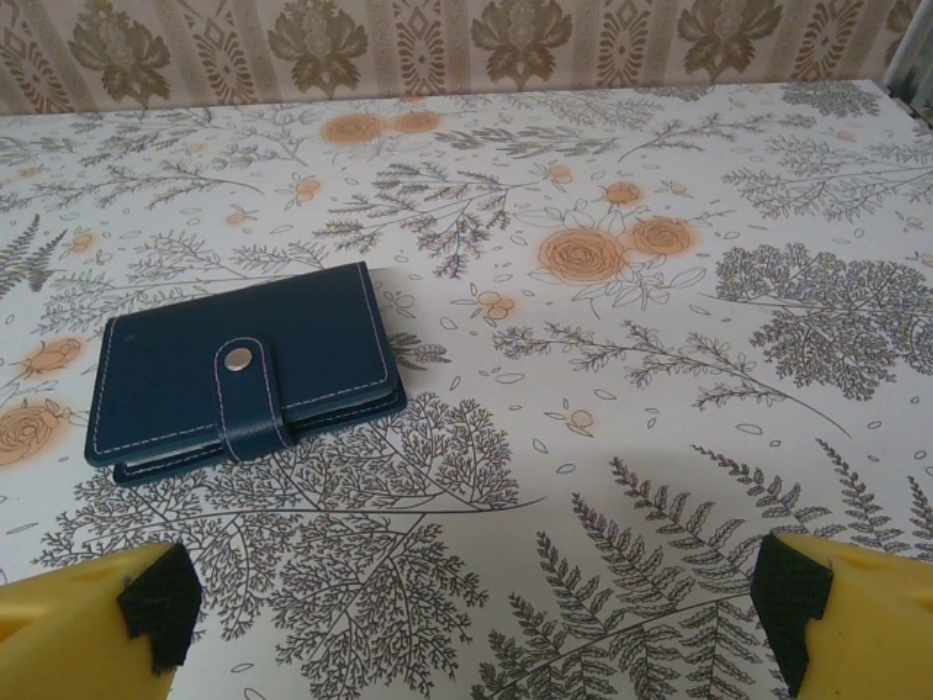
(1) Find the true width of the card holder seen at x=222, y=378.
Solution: 10 centimeters
